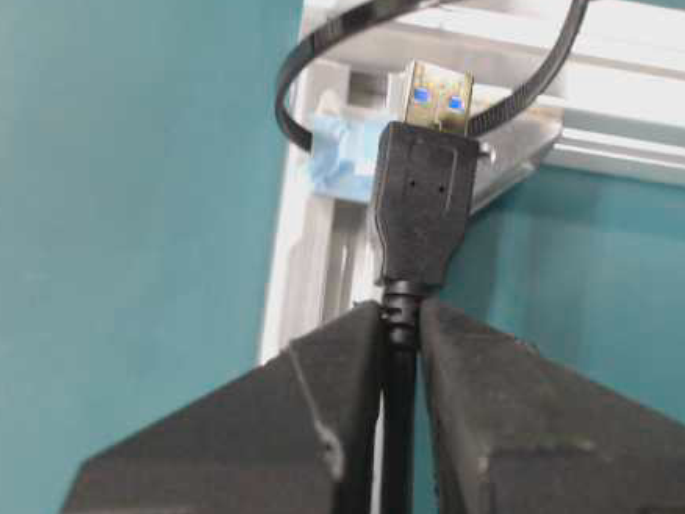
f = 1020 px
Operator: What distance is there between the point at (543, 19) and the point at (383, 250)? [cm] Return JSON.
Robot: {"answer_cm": 9.2}
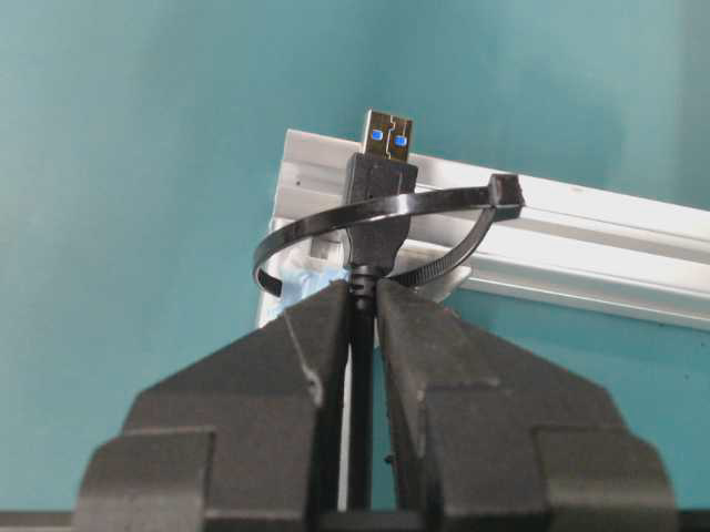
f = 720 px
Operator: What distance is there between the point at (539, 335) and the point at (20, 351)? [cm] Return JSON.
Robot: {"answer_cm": 15.2}
